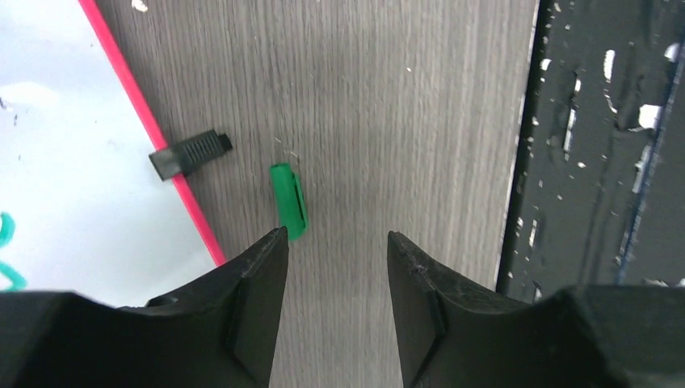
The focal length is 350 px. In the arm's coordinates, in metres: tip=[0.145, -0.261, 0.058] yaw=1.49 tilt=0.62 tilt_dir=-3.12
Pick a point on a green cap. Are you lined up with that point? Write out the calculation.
Green cap: pixel (288, 200)
Spot straight below the gripper: (344, 206)
Error right in the image ≈ -0.028 m
Error up in the image ≈ 0.005 m
Image right, in the arm's axes = (cos(yaw), sin(yaw)) = (cos(1.49), sin(1.49)) = (0.081, 0.997)
Image up, in the arm's axes = (-sin(yaw), cos(yaw)) = (-0.997, 0.081)
Move = error right × image right + error up × image up = -0.028 × (0.081, 0.997) + 0.005 × (-0.997, 0.081) = (-0.007, -0.028) m
Target = tip + move = (0.145, -0.261) + (-0.007, -0.028) = (0.138, -0.289) m
Length of the move = √((-0.007)² + (-0.028)²) = 0.029 m
Lined up (within 0.02 m)? 0.029 ≥ 0.02, so no
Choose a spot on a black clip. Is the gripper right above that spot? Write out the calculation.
Black clip: pixel (190, 153)
Spot straight below the gripper: (344, 206)
Error right in the image ≈ -0.067 m
Error up in the image ≈ 0.033 m
Image right, in the arm's axes = (cos(yaw), sin(yaw)) = (cos(1.49), sin(1.49)) = (0.081, 0.997)
Image up, in the arm's axes = (-sin(yaw), cos(yaw)) = (-0.997, 0.081)
Move = error right × image right + error up × image up = -0.067 × (0.081, 0.997) + 0.033 × (-0.997, 0.081) = (-0.038, -0.064) m
Target = tip + move = (0.145, -0.261) + (-0.038, -0.064) = (0.107, -0.325) m
Length of the move = √((-0.038)² + (-0.064)²) = 0.074 m
Lined up (within 0.02 m)? 0.074 ≥ 0.02, so no
